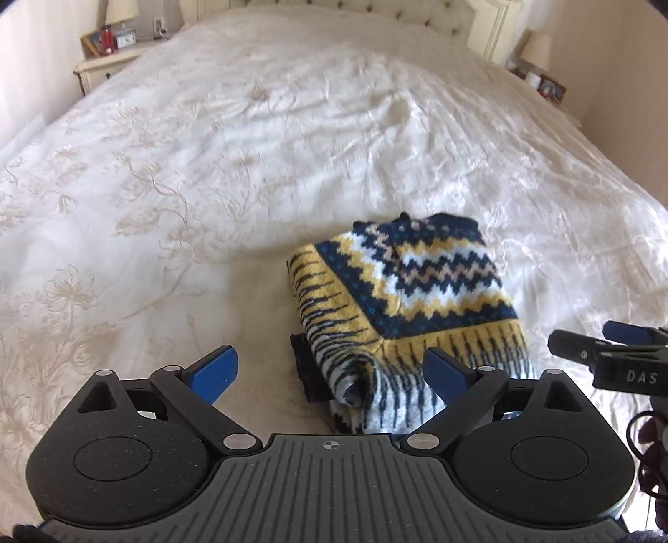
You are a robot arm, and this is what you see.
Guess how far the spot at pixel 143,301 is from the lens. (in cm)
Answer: about 24.1cm
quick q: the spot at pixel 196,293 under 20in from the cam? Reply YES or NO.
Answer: YES
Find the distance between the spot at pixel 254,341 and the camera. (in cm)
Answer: about 24.2cm
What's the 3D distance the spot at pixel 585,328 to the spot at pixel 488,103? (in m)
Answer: about 0.785m
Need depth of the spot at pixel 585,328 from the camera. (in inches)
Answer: about 11.7in
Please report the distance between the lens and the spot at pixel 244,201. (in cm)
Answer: about 33.0cm
